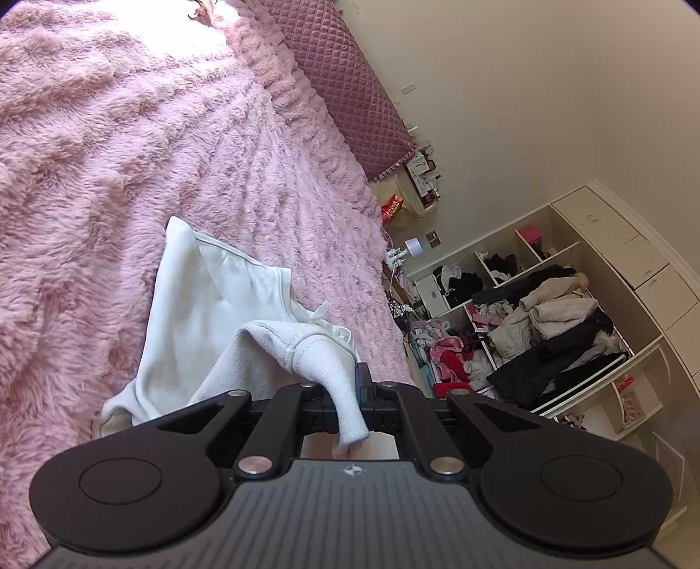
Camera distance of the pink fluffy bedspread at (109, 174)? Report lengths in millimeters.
Close to 214 millimeters.
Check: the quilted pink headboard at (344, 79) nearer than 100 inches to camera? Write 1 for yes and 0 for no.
1
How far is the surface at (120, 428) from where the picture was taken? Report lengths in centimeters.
The depth is 15.3 centimeters.
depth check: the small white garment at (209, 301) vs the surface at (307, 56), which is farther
That would be the surface at (307, 56).
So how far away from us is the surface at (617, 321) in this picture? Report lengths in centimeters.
That's 196.1 centimeters.
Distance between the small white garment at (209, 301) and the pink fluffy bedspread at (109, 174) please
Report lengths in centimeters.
The distance is about 16.0 centimeters.
